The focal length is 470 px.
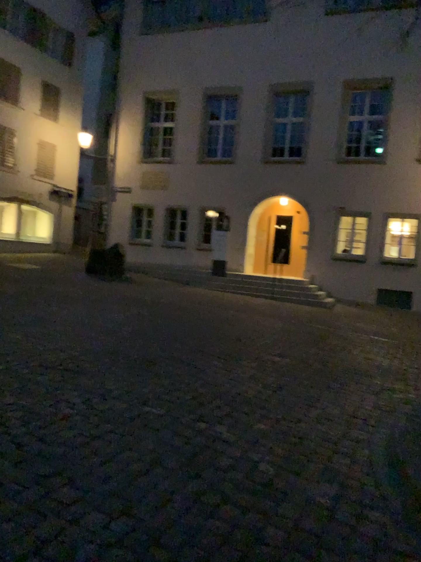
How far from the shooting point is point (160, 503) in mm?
2320

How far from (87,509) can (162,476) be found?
50cm

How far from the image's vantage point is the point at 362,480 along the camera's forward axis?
278 centimetres

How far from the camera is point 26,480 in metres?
2.40

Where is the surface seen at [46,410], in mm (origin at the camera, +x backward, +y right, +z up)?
(-3348, -1176, -974)

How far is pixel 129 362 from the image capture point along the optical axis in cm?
488

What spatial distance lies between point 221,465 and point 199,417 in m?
0.80

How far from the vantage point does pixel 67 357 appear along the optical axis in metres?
4.74

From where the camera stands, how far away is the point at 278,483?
2.67 m

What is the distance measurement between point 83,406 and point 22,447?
784mm

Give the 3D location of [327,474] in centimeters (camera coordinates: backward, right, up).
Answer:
(-283, 71, -121)

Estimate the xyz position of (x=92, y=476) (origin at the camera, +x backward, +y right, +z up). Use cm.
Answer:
(-251, -63, -108)

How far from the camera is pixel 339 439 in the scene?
3447mm

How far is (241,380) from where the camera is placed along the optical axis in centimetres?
476

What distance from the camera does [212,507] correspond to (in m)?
2.35
